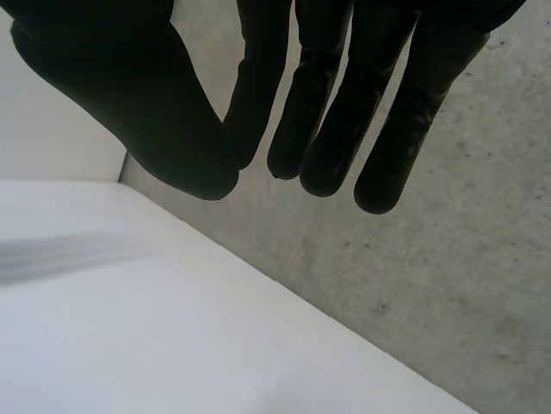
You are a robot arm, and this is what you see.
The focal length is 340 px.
**If I'm looking through this camera, how far away is the point at <22, 158>? Round it.**
About 74 centimetres.

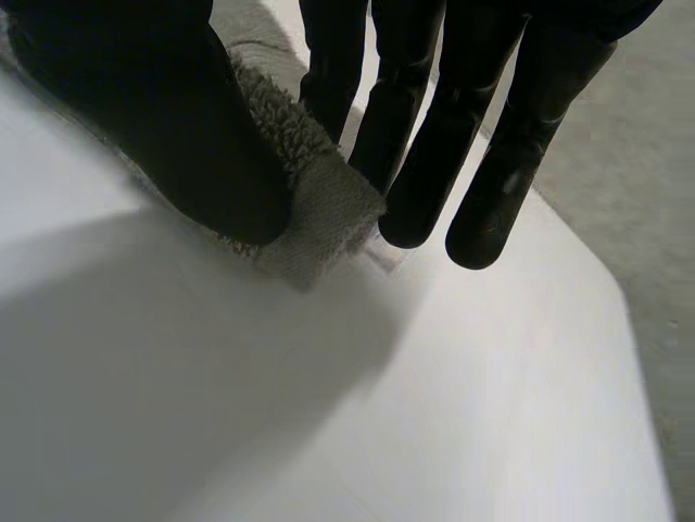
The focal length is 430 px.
**If I'm looking through this camera, how far away is the point at <622, 374>? Round it.**
About 34 centimetres.

